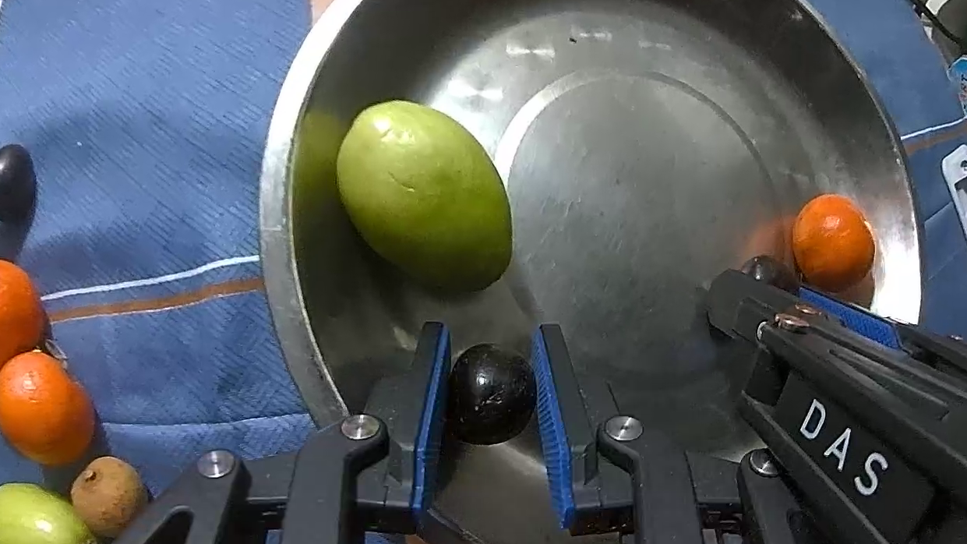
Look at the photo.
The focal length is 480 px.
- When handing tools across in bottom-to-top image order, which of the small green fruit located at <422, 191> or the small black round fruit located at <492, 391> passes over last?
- the small green fruit
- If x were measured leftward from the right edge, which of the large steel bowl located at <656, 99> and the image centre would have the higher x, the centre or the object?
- the centre
